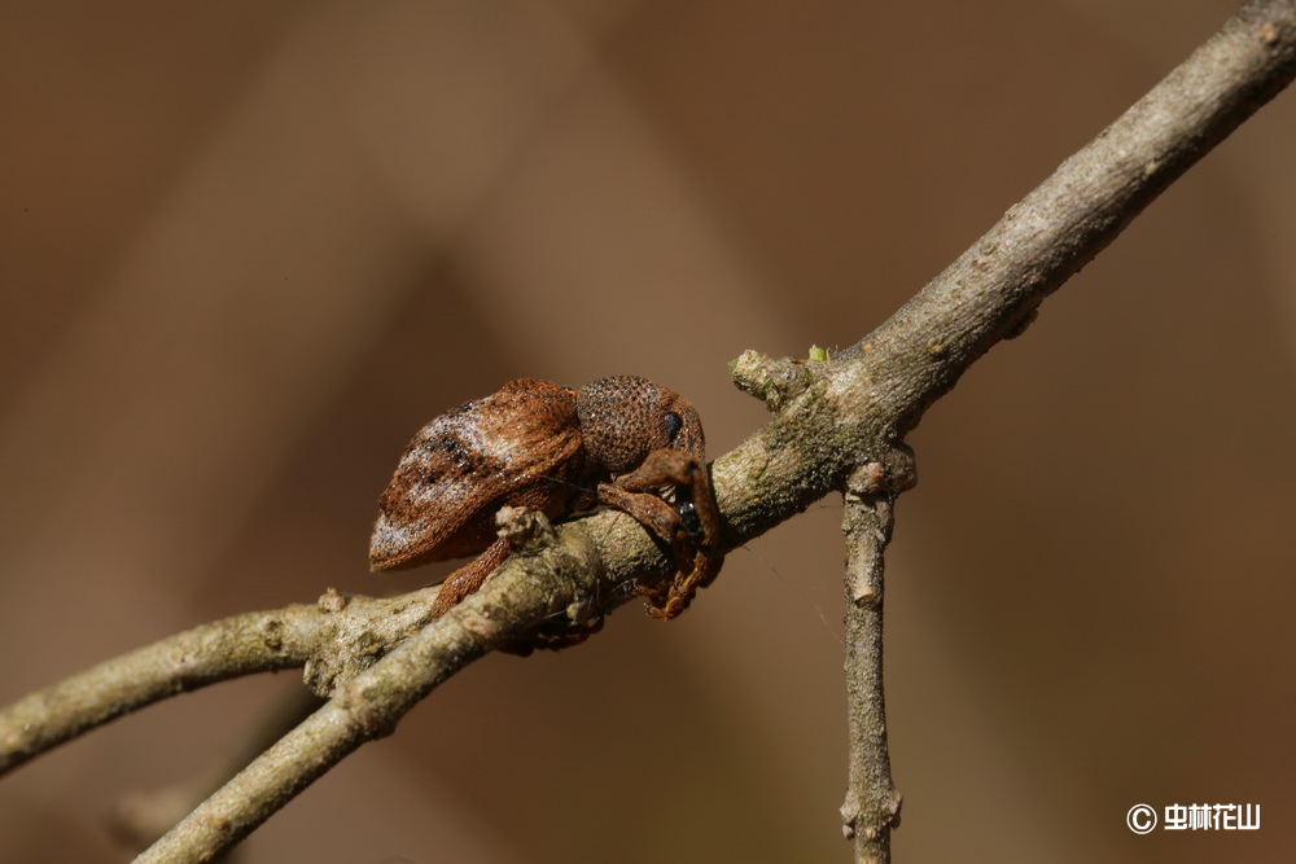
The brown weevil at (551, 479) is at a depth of 3.7 centimeters.
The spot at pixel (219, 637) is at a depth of 3.1 centimeters.
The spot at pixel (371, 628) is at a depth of 3.4 centimeters.
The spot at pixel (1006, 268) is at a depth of 3.4 centimeters.
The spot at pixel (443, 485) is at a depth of 3.7 centimeters.
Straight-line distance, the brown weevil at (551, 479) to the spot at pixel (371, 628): 0.7 centimeters.
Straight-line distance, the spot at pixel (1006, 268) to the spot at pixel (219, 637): 2.5 centimeters.
